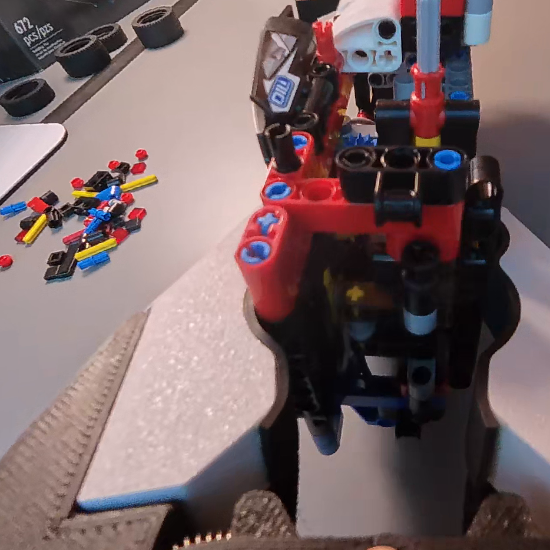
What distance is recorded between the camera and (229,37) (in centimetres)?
45.9

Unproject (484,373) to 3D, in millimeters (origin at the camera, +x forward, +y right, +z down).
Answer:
(74, 36, 16)

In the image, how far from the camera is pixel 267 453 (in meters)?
0.074

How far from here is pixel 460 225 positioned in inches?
3.33

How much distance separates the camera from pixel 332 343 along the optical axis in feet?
0.352

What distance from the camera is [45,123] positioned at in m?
0.448

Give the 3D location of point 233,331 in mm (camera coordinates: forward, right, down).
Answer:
(92, -6, 10)

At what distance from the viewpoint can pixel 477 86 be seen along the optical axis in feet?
0.922

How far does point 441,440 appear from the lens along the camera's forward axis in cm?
16.1

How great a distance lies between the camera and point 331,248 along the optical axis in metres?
0.103

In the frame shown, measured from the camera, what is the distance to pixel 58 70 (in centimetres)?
54.2

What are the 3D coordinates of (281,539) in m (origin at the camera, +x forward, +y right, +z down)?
(0.056, 0.002, 0.029)
